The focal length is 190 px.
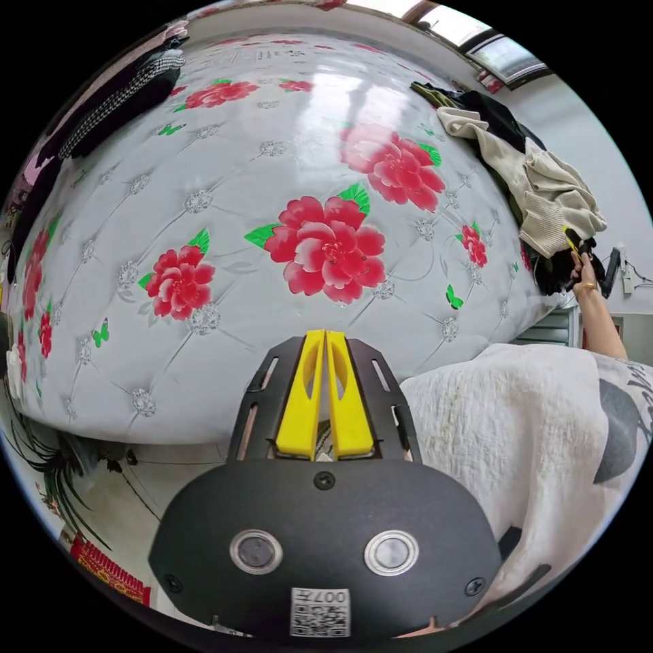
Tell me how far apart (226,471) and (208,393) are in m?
0.168

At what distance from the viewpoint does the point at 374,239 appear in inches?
9.11

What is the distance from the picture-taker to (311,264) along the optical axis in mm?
213

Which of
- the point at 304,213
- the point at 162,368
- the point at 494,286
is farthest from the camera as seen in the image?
the point at 494,286

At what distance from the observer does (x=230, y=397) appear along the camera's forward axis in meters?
0.186

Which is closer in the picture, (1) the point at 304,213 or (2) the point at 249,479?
(2) the point at 249,479

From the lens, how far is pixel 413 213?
24.7 cm

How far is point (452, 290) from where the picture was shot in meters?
0.261

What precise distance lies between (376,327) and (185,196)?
0.304 meters

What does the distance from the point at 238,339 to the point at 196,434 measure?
0.418 feet

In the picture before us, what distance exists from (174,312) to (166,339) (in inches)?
1.22

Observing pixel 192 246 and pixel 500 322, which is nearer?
pixel 192 246

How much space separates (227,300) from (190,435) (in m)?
0.166

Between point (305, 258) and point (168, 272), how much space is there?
167 millimetres

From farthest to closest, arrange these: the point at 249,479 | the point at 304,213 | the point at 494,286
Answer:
the point at 494,286, the point at 304,213, the point at 249,479

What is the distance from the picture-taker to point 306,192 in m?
0.210

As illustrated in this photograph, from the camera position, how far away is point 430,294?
250 millimetres

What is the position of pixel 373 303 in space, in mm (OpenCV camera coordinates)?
(55, -35, 227)

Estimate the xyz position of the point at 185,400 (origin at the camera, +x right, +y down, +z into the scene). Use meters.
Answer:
(-0.159, 0.076, 0.171)

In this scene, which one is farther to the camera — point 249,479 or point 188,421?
point 188,421

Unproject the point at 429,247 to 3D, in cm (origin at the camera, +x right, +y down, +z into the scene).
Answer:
(15.5, -12.9, 25.3)

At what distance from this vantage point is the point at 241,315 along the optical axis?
0.193m

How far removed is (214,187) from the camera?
7.09 inches
